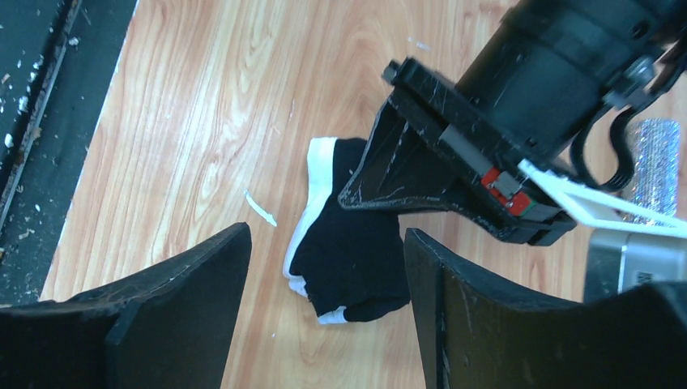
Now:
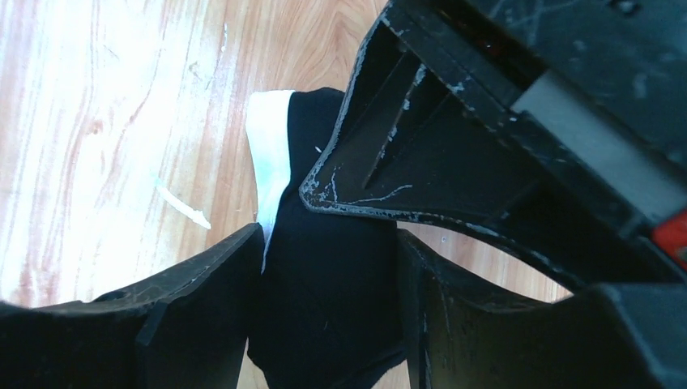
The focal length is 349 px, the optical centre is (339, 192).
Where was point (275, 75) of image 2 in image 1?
[322, 131]
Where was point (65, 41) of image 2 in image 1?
[203, 109]
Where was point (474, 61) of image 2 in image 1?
[431, 123]
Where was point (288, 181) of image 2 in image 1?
[330, 193]
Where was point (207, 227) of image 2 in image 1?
[274, 225]
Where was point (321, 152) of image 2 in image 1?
[352, 173]
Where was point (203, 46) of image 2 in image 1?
[279, 113]
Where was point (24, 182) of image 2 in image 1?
[172, 189]
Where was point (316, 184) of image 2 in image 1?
[349, 192]
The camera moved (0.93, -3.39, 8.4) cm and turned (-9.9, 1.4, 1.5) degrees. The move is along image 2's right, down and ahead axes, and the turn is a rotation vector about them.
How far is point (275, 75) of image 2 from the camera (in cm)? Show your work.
In image 1: (322, 131)
Lens distortion: small
Corrected for the turn = (322, 131) rotated by (9.9, -1.4, -1.5) degrees = (310, 67)
Shift in x = 310 − 275 = 35 px
Pixels from centre = 310 − 339 = -29 px
Depth = (focal length × move right − pixels from centre × move ahead) ÷ shift = (349 × 0.93 − (-29) × 8.4) ÷ 35 = (324.57 − (-243.6)) ÷ 35 = 568.17 ÷ 35 = 16.2 cm
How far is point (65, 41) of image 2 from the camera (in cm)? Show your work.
In image 1: (203, 109)
Lens distortion: small
Corrected for the turn = (203, 109) rotated by (9.9, -1.4, -1.5) degrees = (182, 45)
Shift in x = 182 − 65 = 117 px
Pixels from centre = 182 − 339 = -157 px
Depth = (focal length × move right − pixels from centre × move ahead) ÷ shift = (349 × 0.93 − (-157) × 8.4) ÷ 117 = (324.57 − (-1318.8)) ÷ 117 = 1643.37 ÷ 117 = 14.0 cm
